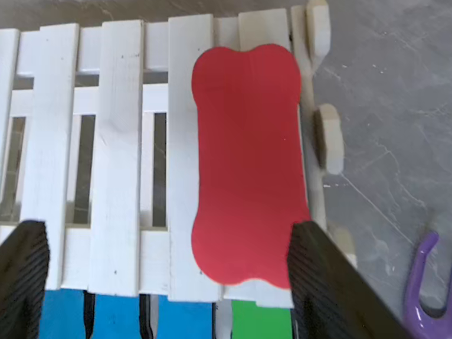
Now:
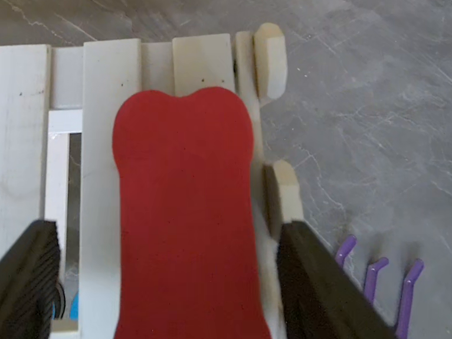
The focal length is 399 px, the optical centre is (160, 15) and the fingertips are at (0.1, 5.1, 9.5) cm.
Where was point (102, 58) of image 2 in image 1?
[183, 29]
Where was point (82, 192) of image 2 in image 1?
[169, 129]
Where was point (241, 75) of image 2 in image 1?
[295, 40]
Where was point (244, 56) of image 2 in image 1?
[298, 25]
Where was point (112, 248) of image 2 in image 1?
[192, 157]
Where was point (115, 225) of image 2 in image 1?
[194, 143]
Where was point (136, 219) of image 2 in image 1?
[209, 138]
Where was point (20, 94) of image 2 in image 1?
[122, 57]
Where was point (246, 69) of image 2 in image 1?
[300, 36]
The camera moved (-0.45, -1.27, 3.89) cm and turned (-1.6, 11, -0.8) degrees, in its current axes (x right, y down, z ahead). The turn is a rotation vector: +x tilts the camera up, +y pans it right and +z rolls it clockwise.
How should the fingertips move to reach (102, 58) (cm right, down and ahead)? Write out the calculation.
Match in image 1: (183, 29)
Lens distortion: small
With the camera's turn undone = (183, 29) rotated by (1.6, -11, 0.8) degrees = (106, 18)
Parallax in y = 18 − 58 = -40 px
Pixels from centre = 18 − 15 = 3 px
Depth = (focal length × move down − pixels from centre × move ahead) ÷ parallax = (399 × (-1.27) − 3 × 3.89) ÷ (-40) = (-506.73 − 11.67) ÷ (-40) = -518.4 ÷ (-40) = 13.0 cm
Right of the camera = (x − centre x) × depth ÷ focal length = (102 − 160) × 13.0 ÷ 399 = -1.9 cm
Down from the camera = (y − centre y) × depth ÷ focal length = (58 − 15) × 13.0 ÷ 399 = 1.4 cm
Offset = (right, down, depth) − fingertips = (-1.9, 1.4, 13.0) − (0.1, 5.1, 9.5) = (-2.0, -3.7, 3.5) cm
Between the fingers? no
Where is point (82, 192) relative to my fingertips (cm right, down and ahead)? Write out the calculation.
Match in image 1: (169, 129)
Lens distortion: small
With the camera's turn undone = (169, 129) rotated by (1.6, -11, 0.8) degrees = (90, 118)
Parallax in y = 118 − 192 = -74 px
Pixels from centre = 118 − 15 = 103 px
Depth = (focal length × move down − pixels from centre × move ahead) ÷ parallax = (399 × (-1.27) − 103 × 3.89) ÷ (-74) = (-506.73 − 400.67) ÷ (-74) = -907.4 ÷ (-74) = 12.3 cm
Right of the camera ≈ -2.4 cm
Down from the camera ≈ 5.1 cm
Offset = (right, down, depth) − fingertips = (-2.4, 5.1, 12.3) − (0.1, 5.1, 9.5) = (-2.5, 0.0, 2.8) cm
Between the fingers? no
